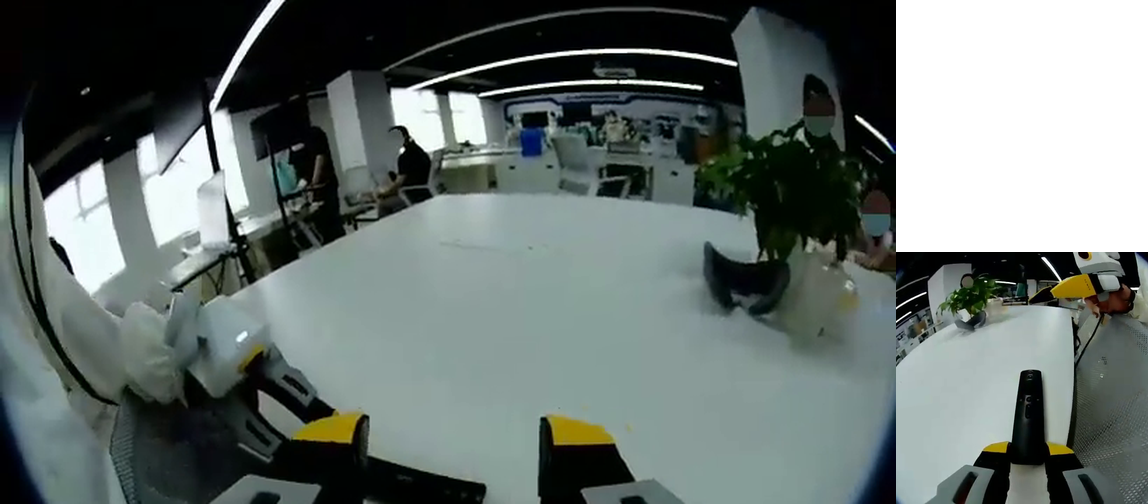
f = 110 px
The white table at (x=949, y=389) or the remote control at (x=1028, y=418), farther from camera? white table
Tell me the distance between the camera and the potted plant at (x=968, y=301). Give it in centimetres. 44
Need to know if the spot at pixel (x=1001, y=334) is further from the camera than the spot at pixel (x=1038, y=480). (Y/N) Y
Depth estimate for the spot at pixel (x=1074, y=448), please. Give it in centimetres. 12
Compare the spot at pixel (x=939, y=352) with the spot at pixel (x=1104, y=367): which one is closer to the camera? spot at pixel (x=1104, y=367)
